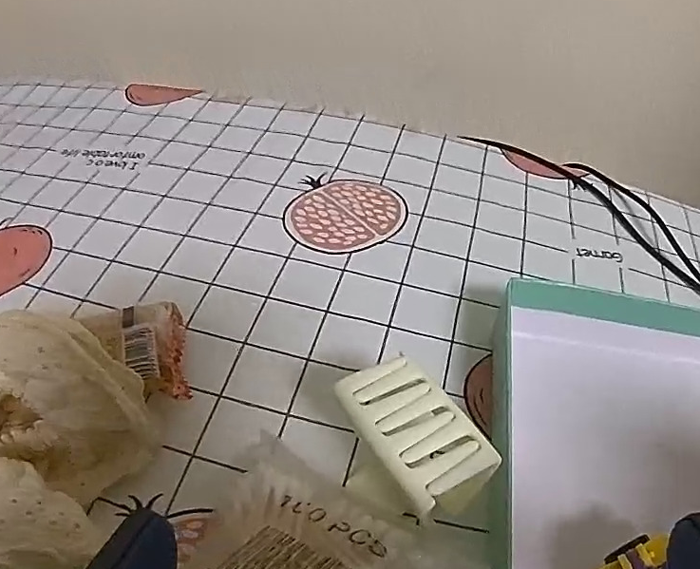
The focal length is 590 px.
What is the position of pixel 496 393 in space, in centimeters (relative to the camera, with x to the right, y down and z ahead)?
(5.6, 4.2, 21.6)

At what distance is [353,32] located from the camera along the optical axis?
43.1 cm

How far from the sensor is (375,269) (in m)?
0.288

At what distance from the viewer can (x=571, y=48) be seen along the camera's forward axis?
1.277ft

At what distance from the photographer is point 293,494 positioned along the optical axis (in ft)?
0.573

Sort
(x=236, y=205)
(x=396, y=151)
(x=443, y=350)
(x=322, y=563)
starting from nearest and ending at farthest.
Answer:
(x=322, y=563)
(x=443, y=350)
(x=236, y=205)
(x=396, y=151)

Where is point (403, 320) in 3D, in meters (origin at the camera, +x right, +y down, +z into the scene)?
(0.024, 0.016, 0.264)

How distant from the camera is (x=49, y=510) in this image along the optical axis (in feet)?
0.470

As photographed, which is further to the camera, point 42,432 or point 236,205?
point 236,205

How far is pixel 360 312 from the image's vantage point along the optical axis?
0.266 m

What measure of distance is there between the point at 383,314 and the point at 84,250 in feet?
0.532

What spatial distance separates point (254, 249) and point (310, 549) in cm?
17.4

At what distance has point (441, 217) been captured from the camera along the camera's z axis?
323 mm

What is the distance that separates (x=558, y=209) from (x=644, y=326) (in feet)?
0.380

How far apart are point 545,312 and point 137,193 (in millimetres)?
236

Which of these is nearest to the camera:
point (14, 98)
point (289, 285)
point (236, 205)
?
point (289, 285)

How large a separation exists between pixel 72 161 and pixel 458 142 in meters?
0.258

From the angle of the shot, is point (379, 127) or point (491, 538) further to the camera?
point (379, 127)

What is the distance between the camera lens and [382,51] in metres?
0.434

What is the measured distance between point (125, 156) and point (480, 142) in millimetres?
238

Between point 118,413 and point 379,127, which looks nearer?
point 118,413

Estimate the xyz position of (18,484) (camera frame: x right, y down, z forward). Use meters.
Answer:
(-0.099, 0.055, 0.144)

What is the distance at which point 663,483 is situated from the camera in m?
0.201
